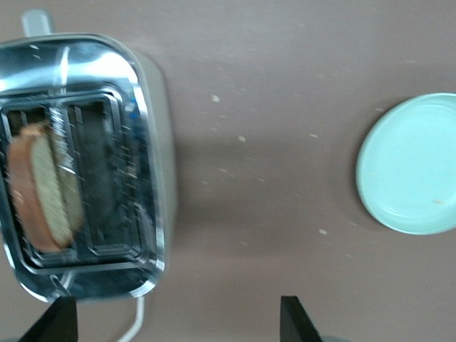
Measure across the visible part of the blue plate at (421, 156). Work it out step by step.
Physical size ≈ 19.8 cm
Opposite edges: (419, 96), (419, 233)
Size in the image = 233 - 96 = 137 px
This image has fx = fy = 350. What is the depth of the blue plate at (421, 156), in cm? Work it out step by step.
Distance = focal length × physical size / size in the image = 350 × 19.8 / 137 = 50.6 cm
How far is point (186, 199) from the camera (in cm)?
50.2
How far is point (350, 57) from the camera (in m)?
0.456
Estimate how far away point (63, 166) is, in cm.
30.6
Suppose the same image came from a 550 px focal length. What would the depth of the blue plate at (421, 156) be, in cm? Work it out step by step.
Distance = focal length × physical size / size in the image = 550 × 19.8 / 137 = 79.5 cm
